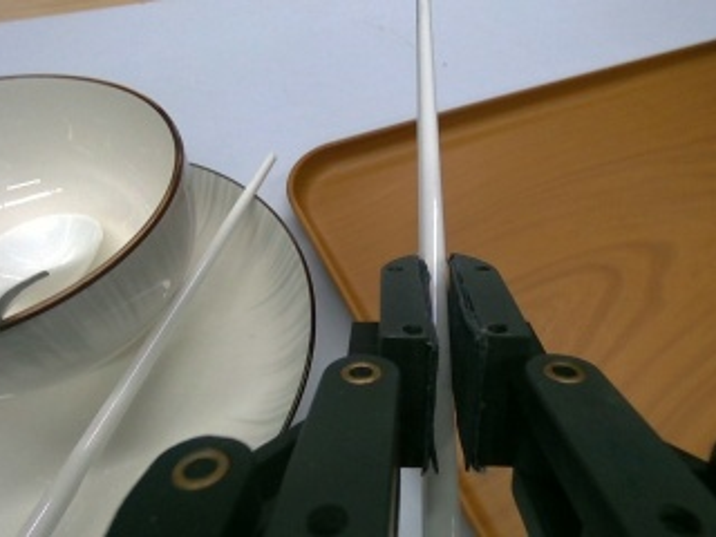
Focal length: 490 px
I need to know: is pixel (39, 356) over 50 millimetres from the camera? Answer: Yes.
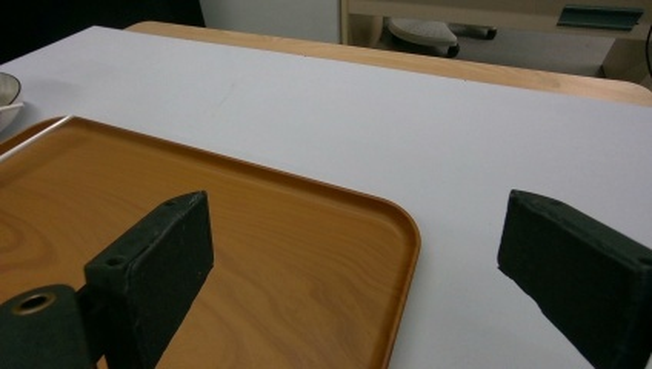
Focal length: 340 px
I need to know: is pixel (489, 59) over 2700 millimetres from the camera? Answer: No.
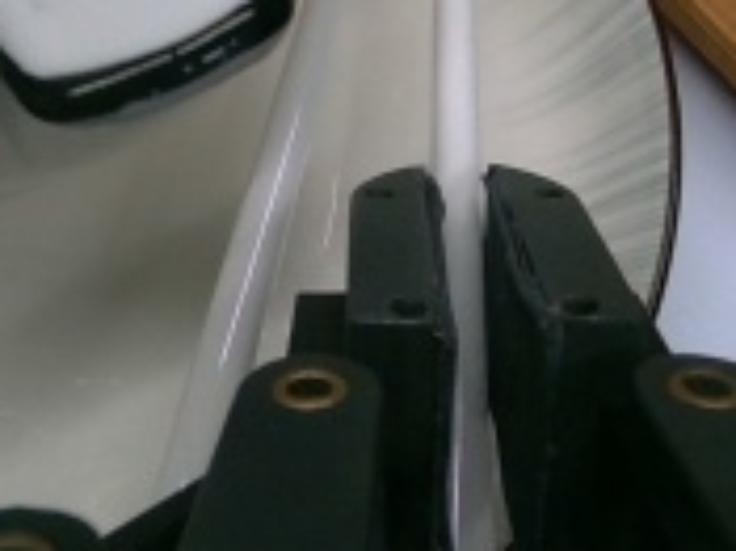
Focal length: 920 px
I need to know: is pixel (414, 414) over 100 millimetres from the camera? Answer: No.
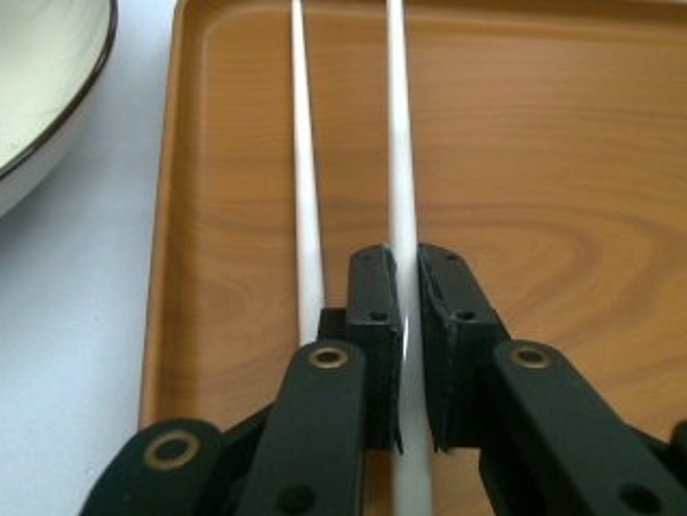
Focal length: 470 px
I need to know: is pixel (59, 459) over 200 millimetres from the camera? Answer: No.
